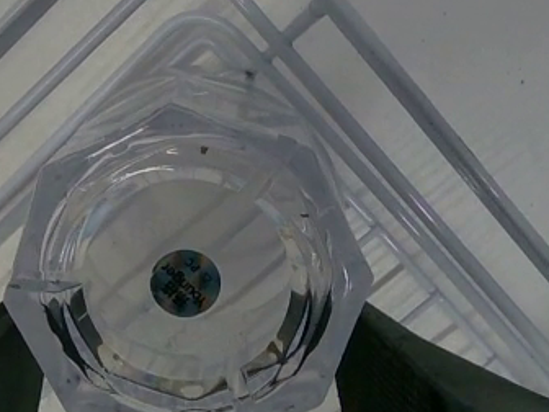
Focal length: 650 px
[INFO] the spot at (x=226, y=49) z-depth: 8.4 inches
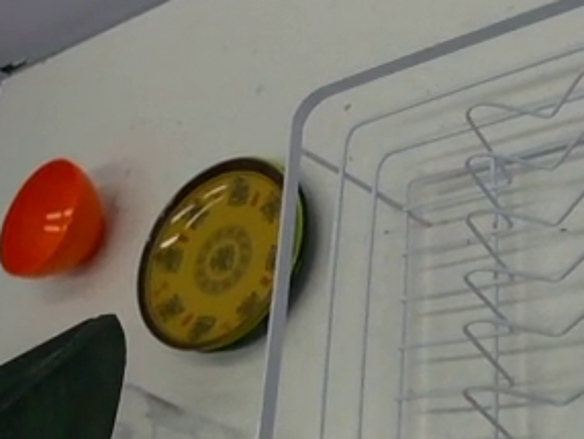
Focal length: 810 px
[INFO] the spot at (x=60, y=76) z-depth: 37.0 inches
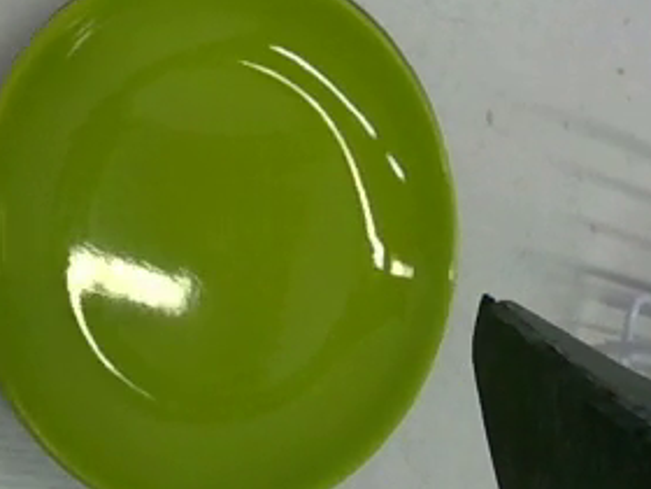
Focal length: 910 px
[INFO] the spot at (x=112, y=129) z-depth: 9.2 inches
